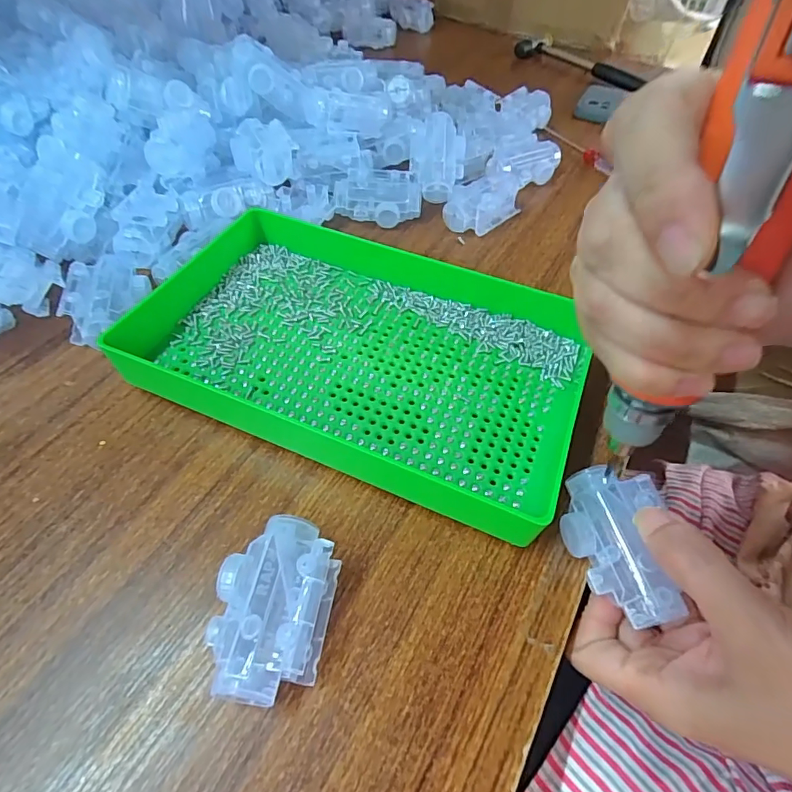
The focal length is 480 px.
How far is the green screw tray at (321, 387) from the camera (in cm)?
27.9
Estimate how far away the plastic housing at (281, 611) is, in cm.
19.7
